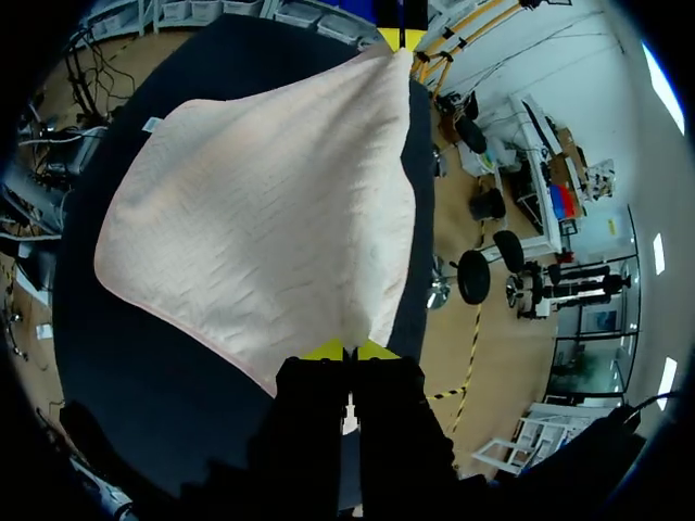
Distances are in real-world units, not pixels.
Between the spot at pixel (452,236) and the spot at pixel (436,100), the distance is 1.28 meters.
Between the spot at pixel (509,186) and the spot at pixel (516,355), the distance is 1.88 meters.
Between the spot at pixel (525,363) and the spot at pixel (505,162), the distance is 2.26 meters.
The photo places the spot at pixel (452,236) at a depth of 1.48 meters.
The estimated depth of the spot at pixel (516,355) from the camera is 1.83 meters.
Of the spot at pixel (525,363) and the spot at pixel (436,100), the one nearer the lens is the spot at pixel (436,100).
